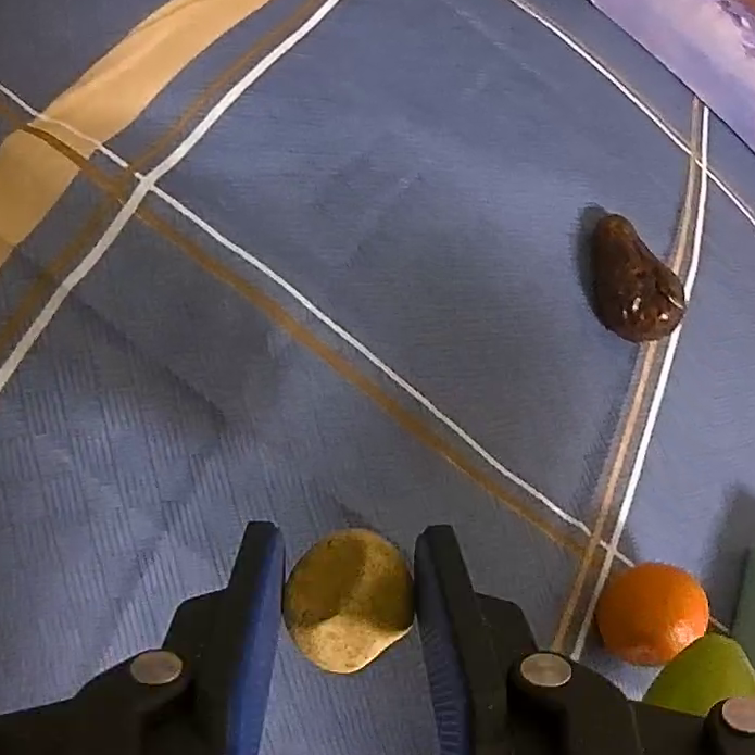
Which sideways nudge to the small yellowish fruit near <348, 600> is the risky one with the dark fruit near <632, 279> nearby, right or left from the camera's view? right
As a shutter curtain closes across the frame starting from the left, which is hidden last, the small yellowish fruit near <348, 600> or the dark fruit near <632, 279>? the dark fruit
In a depth image where larger numbers mean farther from the camera, which would have the smaller value, the small yellowish fruit near <348, 600> or the dark fruit near <632, 279>? the small yellowish fruit
